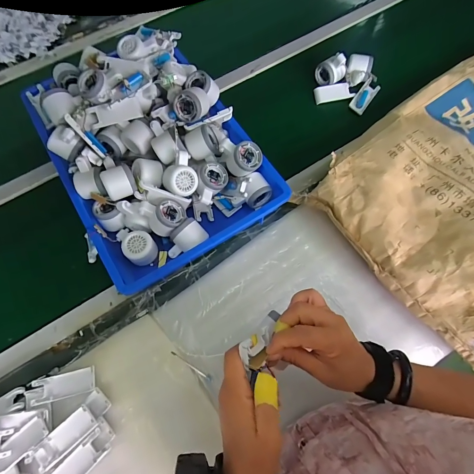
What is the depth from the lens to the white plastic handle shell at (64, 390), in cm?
50.4
